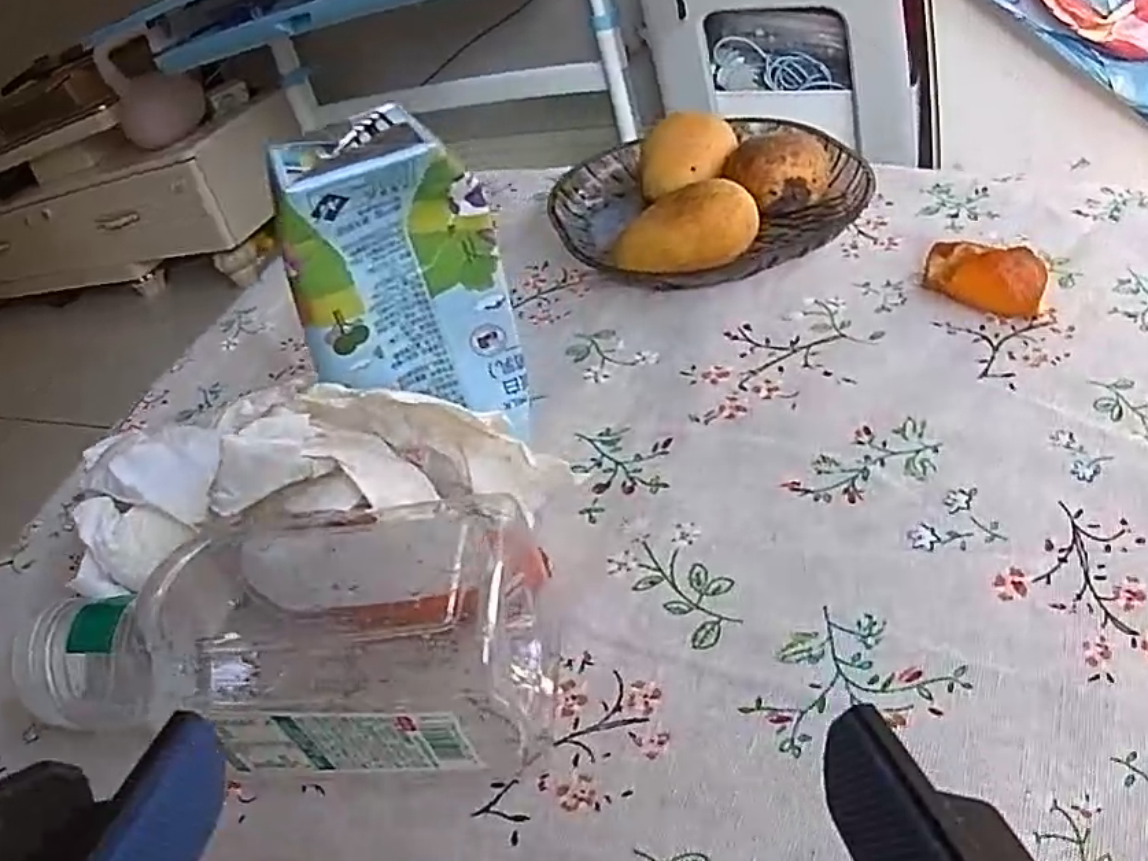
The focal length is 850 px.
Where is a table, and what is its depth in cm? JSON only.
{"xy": [1073, 723], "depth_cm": 16.6}
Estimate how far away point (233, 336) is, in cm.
40.7
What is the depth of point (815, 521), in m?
0.236
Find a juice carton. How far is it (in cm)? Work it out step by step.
Location: (399, 263)
Opposite edges: (298, 311), (501, 256)
Apparent size = sqrt((501 - 298)**2 + (311 - 256)**2) = 210 px
Real size ~ 6.1 cm
Distance from the camera = focal length * real size / apparent size = 850 * 6.1 / 210 = 24.7 cm
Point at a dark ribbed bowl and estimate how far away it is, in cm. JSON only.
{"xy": [579, 225], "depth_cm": 37.6}
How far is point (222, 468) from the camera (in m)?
0.203
